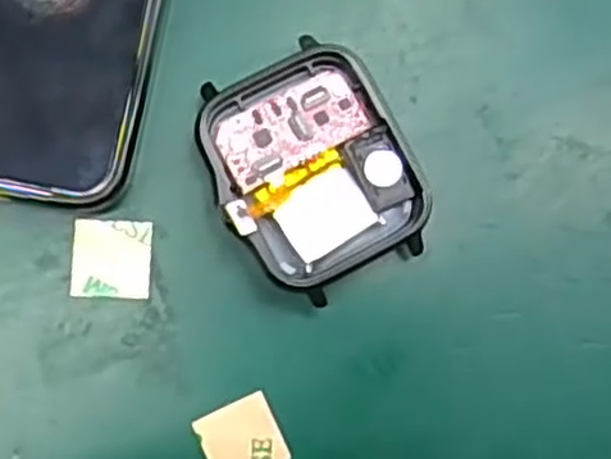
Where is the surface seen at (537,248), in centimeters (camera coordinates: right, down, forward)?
(5.0, 0.4, 18.4)

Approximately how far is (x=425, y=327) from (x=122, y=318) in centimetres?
6.3

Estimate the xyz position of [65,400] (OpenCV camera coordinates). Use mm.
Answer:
(-47, 34, 171)

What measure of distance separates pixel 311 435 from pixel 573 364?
0.058 metres

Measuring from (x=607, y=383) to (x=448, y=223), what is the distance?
49mm

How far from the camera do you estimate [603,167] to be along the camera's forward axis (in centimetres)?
18.6

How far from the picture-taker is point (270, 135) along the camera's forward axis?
0.560ft

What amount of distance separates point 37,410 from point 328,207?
7.0 centimetres

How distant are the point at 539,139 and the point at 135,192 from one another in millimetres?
88

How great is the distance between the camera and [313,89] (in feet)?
0.569

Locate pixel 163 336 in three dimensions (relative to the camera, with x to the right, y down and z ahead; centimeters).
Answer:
(-2.9, 2.2, 17.4)

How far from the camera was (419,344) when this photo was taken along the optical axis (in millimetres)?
180

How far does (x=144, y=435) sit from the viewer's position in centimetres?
17.2

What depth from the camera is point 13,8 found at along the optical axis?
16.5 centimetres

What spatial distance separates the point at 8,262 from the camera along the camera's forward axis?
6.78 inches

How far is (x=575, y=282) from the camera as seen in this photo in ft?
0.601

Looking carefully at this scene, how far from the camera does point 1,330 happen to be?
0.171 m

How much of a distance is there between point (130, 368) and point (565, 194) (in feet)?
0.326
